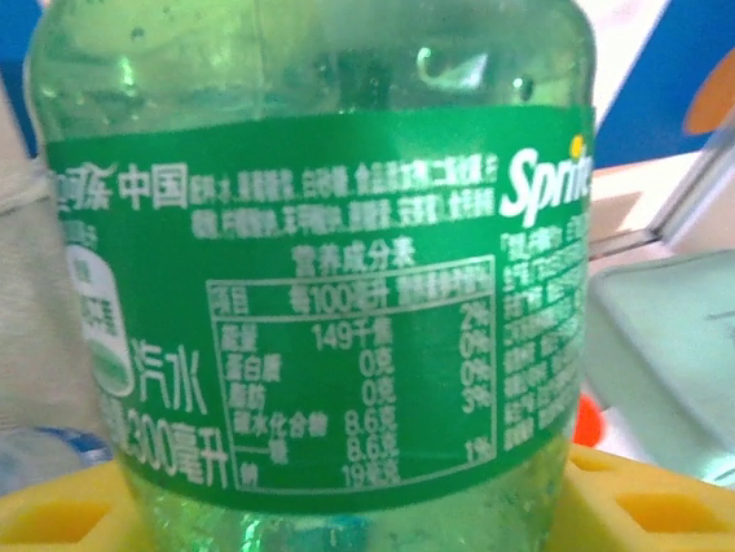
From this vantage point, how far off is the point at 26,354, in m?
0.262 m
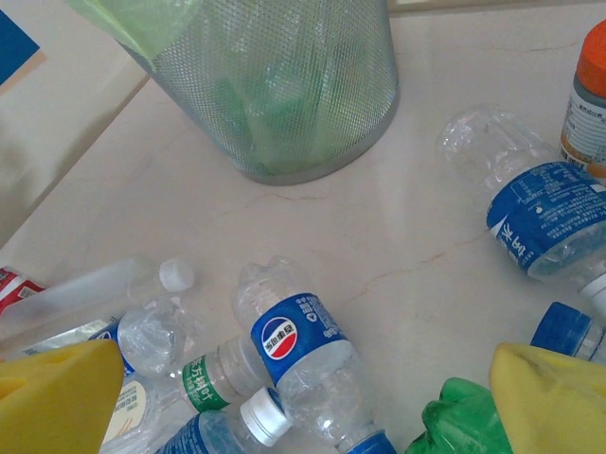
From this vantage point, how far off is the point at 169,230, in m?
0.426 m
